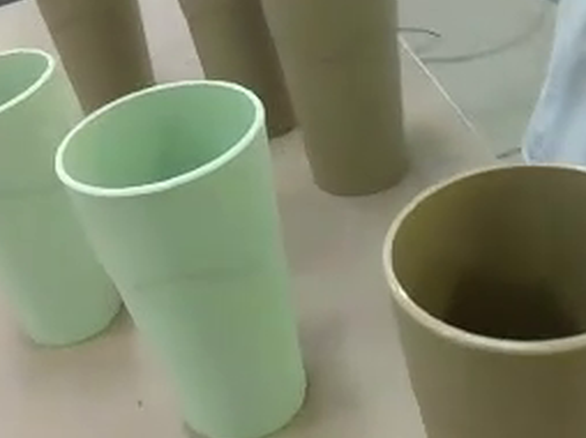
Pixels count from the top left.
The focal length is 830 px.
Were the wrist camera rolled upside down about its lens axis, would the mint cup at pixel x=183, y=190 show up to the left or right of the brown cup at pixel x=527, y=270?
right
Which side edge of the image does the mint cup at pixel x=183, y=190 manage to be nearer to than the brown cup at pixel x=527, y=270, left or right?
left
